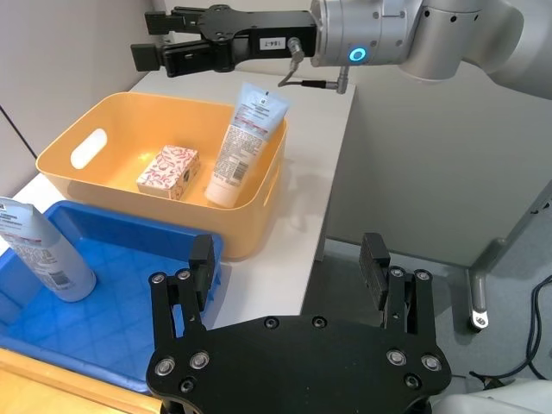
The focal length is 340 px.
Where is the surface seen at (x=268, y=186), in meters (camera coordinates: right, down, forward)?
(-0.009, -0.027, 0.451)

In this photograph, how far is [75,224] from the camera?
0.448m

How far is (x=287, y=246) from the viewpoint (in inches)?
18.79

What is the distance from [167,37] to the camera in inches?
31.00

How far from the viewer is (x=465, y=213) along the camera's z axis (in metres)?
0.958

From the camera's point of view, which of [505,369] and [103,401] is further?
[505,369]

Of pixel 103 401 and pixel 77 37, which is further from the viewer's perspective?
pixel 77 37

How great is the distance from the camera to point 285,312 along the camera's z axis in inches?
16.21

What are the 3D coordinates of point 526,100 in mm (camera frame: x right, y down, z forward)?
(518, -221, 693)

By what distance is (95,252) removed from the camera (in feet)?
1.494

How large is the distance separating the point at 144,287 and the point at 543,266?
55.42 inches

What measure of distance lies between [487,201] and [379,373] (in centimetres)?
96.6

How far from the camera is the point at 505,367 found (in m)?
0.975

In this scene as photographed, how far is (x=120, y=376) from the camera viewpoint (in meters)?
0.294

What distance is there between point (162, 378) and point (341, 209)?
99.5 centimetres

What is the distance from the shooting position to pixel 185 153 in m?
0.528

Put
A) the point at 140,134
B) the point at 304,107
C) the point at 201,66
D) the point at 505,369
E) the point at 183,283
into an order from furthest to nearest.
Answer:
the point at 505,369 > the point at 304,107 > the point at 140,134 > the point at 201,66 > the point at 183,283

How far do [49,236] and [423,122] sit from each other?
2.494ft

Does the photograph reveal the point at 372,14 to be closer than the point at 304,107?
Yes

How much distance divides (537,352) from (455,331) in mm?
236

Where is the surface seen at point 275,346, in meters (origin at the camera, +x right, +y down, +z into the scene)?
(0.000, 0.047, 0.114)

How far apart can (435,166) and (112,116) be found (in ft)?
2.462

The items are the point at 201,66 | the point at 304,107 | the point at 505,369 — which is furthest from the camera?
the point at 505,369
